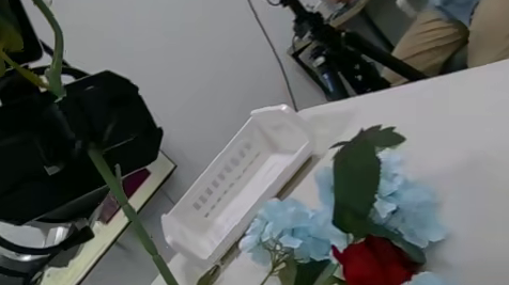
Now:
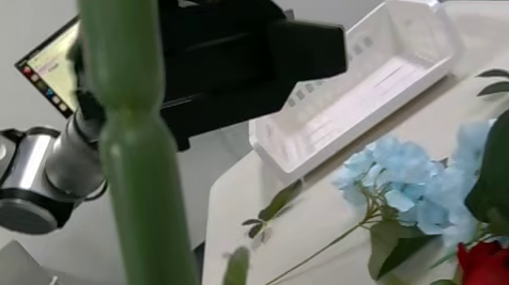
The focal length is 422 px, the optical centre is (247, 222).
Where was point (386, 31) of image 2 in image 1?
[260, 137]
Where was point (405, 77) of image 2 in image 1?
[282, 166]
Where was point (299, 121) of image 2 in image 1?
[208, 220]
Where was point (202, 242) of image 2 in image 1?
out of view
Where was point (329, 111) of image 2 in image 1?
[231, 207]
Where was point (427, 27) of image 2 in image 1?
[286, 125]
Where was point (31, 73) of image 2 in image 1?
out of view
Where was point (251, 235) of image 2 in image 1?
out of view
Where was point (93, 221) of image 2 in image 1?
out of view
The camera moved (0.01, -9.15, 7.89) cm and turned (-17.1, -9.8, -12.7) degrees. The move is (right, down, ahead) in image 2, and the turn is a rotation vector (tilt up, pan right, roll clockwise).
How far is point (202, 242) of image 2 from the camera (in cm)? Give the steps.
In image 1: out of view, so can't triangulate
Depth by eye ≈ 288.2 cm
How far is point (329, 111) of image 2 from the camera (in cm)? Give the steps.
In image 1: (231, 207)
Lens distortion: small
Corrected for the turn = (231, 207) rotated by (17.1, 9.8, 12.7) degrees = (323, 81)
Parallax in y = 81 - 111 = -30 px
Pixels from centre = 81 - 222 = -141 px
Depth = (focal length · move down - pixels from centre · move ahead) / parallax = (422 · (-9.15) - (-141) · 7.89) / (-30) = (-3861.3 - (-1112.49)) / (-30) = -2748.81 / (-30) = 91.6 cm
